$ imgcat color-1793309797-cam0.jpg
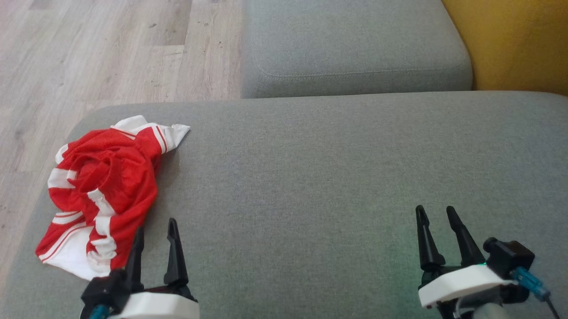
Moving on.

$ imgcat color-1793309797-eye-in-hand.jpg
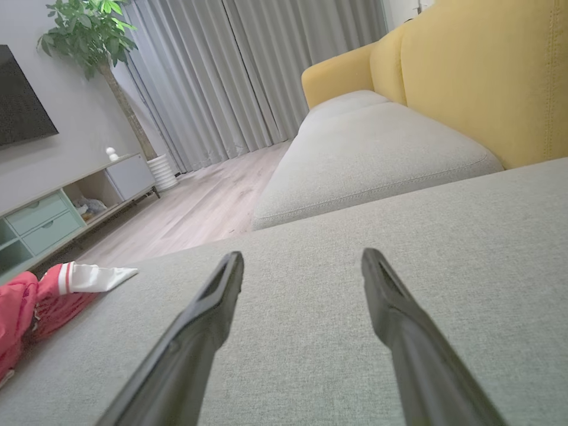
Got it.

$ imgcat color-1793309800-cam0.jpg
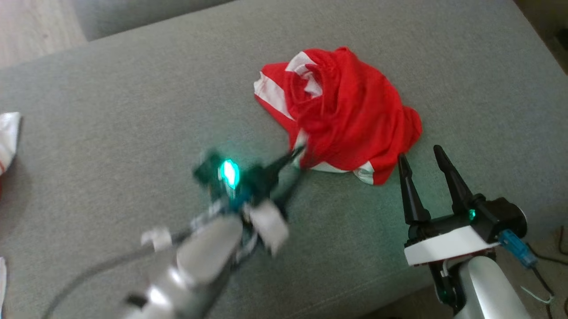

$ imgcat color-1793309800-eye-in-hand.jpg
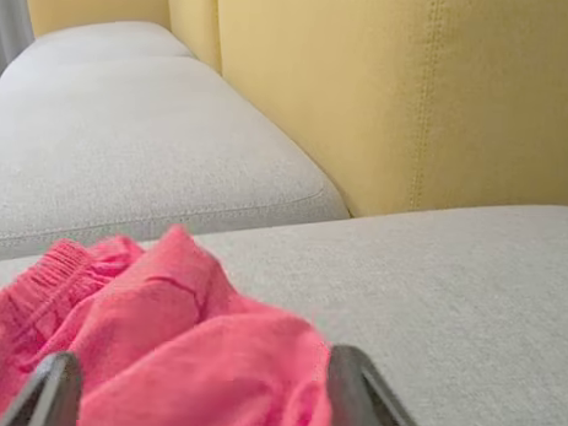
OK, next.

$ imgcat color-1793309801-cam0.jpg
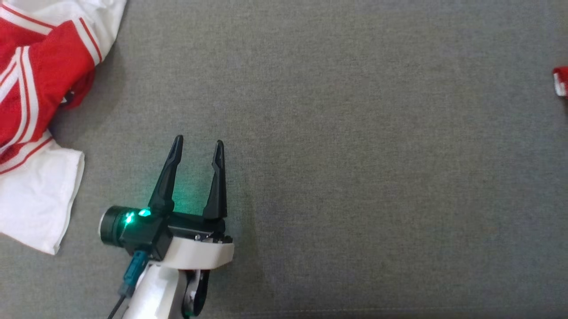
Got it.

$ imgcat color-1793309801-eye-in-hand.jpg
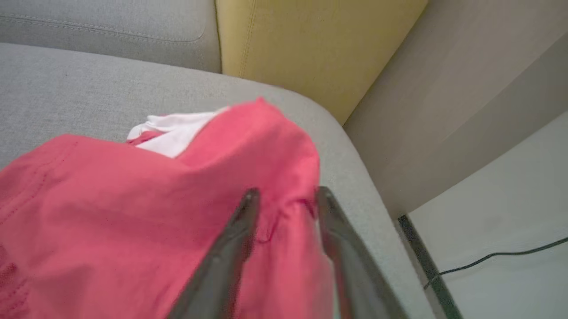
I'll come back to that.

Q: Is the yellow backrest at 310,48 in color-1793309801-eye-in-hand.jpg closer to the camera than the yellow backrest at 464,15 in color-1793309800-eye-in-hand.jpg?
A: yes
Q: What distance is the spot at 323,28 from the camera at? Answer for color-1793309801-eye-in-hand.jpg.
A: 0.34 m
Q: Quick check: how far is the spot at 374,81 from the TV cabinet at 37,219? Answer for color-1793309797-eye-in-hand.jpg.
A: 2.69 m
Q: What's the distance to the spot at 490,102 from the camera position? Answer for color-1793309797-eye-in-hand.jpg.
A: 0.61 m
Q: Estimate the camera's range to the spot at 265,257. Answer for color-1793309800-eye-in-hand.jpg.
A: 0.41 m
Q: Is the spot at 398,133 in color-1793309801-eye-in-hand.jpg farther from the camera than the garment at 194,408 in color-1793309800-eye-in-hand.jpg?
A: yes
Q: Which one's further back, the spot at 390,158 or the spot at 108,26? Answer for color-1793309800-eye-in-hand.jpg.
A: the spot at 108,26
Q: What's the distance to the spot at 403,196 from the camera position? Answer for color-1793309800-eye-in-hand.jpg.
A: 0.65 m
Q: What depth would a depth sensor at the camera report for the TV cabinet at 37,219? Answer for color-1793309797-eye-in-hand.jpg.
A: 1.98 m
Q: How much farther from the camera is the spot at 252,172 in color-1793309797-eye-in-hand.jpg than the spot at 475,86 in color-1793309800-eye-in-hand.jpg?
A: 2.19 m
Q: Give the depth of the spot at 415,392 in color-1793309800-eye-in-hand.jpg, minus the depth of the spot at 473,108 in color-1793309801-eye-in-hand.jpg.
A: -0.05 m
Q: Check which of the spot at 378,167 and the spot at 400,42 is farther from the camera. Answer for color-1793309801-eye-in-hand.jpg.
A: the spot at 378,167
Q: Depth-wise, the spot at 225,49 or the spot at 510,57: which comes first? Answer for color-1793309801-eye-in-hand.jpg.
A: the spot at 510,57
